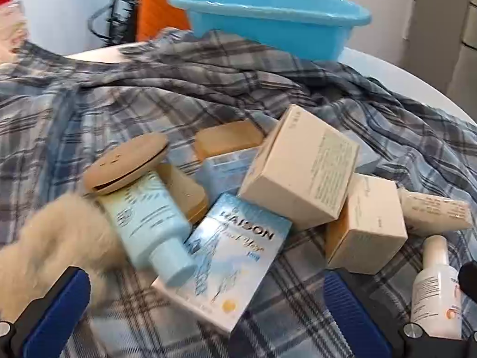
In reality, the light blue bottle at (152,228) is 44mm wide.
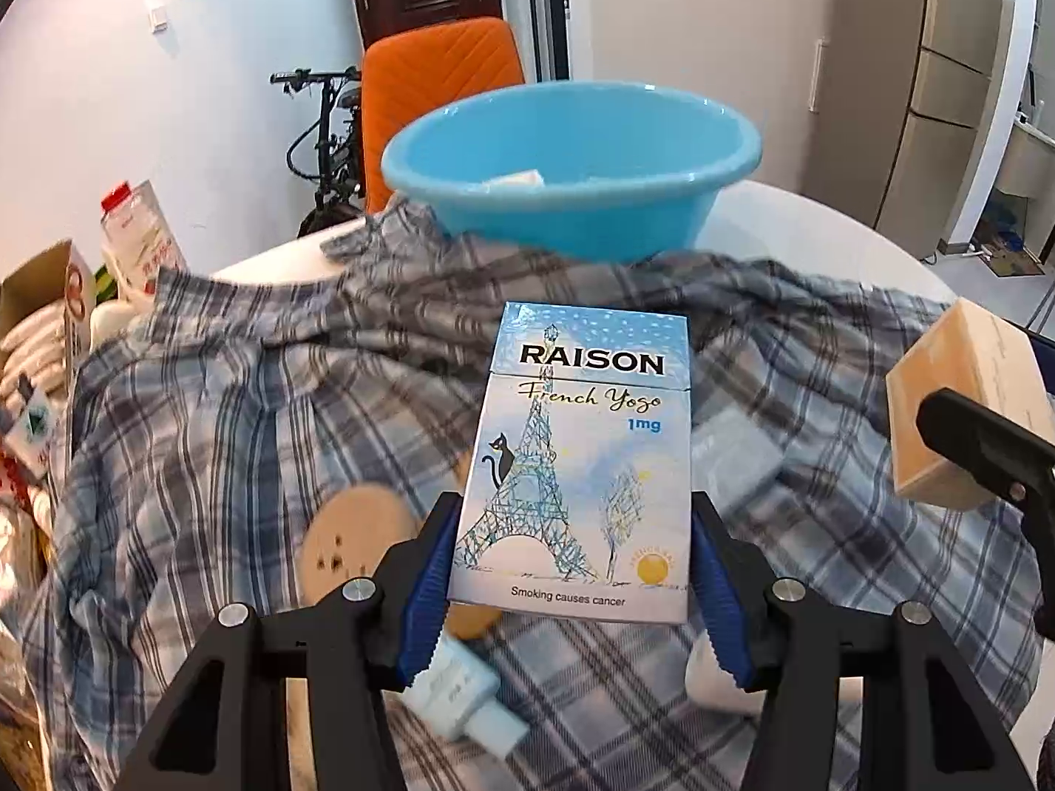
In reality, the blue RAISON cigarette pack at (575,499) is 54mm wide.
